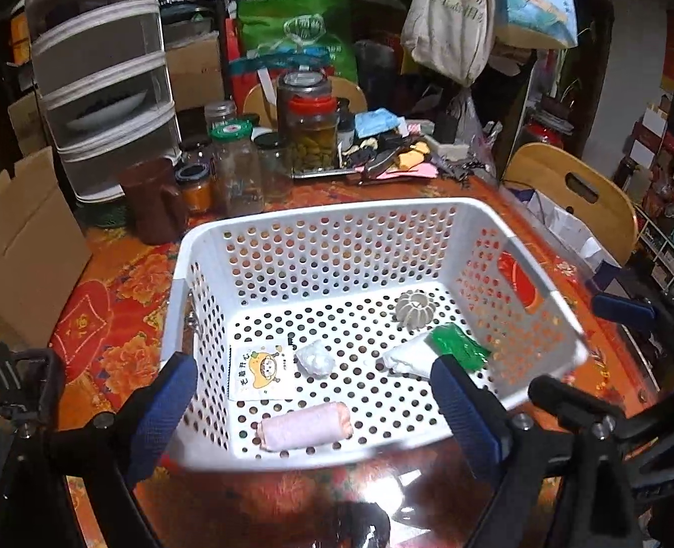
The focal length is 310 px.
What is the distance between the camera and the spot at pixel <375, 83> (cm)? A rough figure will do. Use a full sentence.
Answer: In camera coordinates, the spot at pixel <375, 83> has a depth of 97 cm.
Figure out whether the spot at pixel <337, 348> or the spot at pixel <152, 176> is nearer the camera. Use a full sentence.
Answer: Comparing the spot at pixel <152, 176> and the spot at pixel <337, 348>, the smaller distance from the camera belongs to the spot at pixel <337, 348>.
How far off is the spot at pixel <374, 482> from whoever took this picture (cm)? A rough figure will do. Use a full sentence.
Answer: Relative to the camera, the spot at pixel <374, 482> sits at a depth of 23 cm.
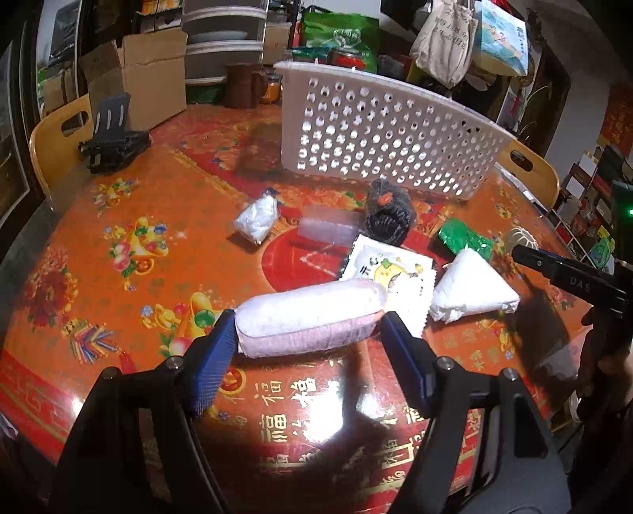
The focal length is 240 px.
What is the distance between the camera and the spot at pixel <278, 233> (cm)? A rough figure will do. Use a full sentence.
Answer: In camera coordinates, the spot at pixel <278, 233> has a depth of 20 cm.
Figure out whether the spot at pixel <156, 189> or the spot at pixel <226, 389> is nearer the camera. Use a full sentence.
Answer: Comparing the spot at pixel <226, 389> and the spot at pixel <156, 189>, the smaller distance from the camera belongs to the spot at pixel <226, 389>.
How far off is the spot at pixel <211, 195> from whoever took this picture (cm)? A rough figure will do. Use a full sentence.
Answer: Relative to the camera, the spot at pixel <211, 195> sits at a depth of 23 cm.
